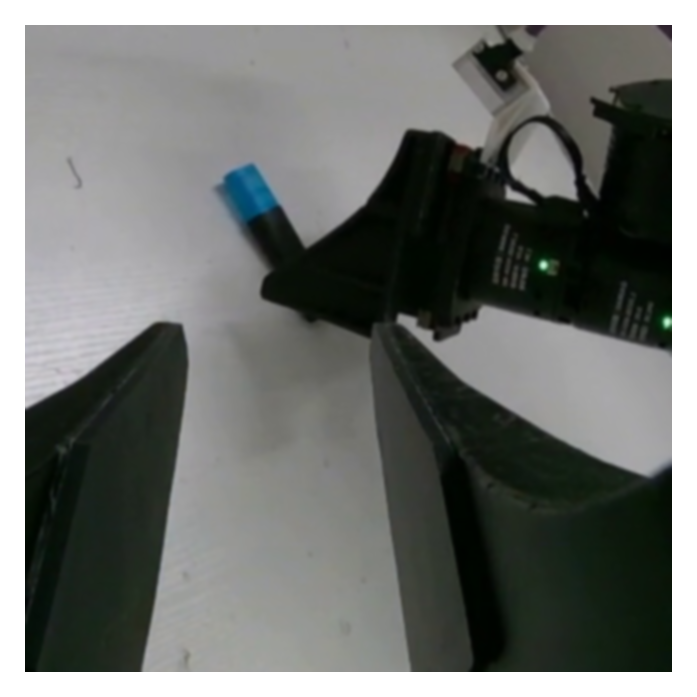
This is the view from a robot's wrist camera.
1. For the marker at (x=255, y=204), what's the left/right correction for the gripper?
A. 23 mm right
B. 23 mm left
B.
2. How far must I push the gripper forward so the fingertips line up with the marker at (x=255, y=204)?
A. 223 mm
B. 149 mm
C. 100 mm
A.
